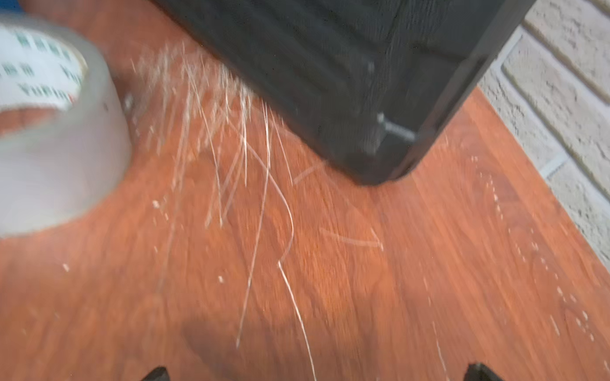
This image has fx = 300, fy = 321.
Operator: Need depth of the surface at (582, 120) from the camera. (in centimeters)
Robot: It's roughly 29.7 cm from the lens.
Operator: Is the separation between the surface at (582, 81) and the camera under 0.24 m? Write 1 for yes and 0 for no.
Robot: 0
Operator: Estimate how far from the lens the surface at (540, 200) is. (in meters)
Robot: It's about 0.237 m away.
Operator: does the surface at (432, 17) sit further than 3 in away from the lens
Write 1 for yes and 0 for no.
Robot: 1
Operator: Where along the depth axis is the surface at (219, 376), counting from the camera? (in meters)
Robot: Depth: 0.118 m.
